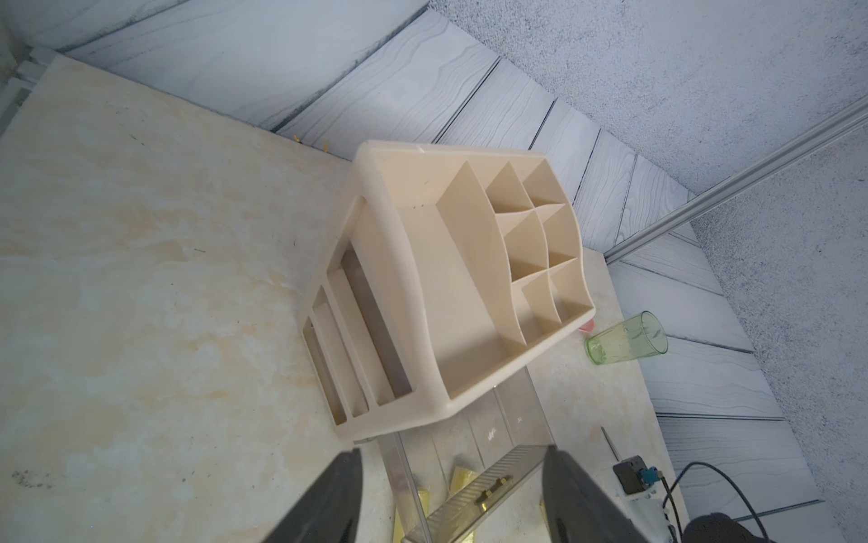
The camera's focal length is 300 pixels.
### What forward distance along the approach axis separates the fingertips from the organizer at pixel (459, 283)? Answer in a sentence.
Projected onto the approach axis, the distance from the fingertips to the organizer at pixel (459, 283) comes to 161 mm.

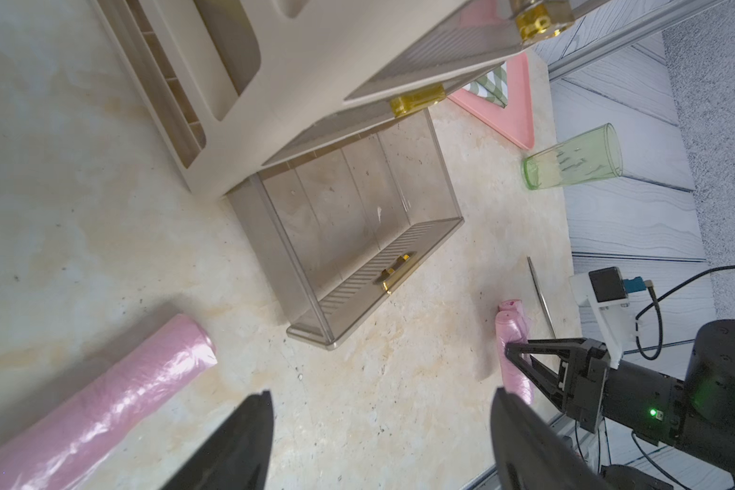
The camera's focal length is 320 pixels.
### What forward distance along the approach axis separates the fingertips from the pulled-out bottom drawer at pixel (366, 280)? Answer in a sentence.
Projected onto the approach axis, the distance from the fingertips to the pulled-out bottom drawer at pixel (366, 280) comes to 159 mm.

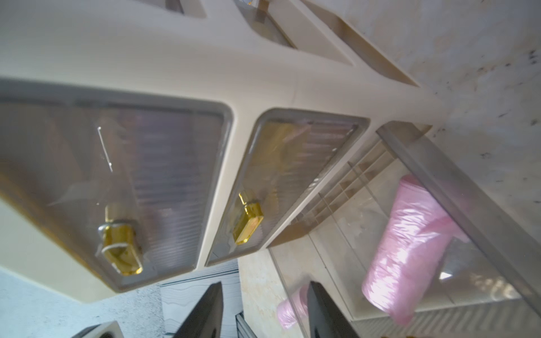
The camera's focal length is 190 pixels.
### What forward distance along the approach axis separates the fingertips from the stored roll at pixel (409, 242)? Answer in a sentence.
Projected onto the approach axis, the distance from the fingertips to the stored roll at pixel (409, 242) comes to 33 mm.

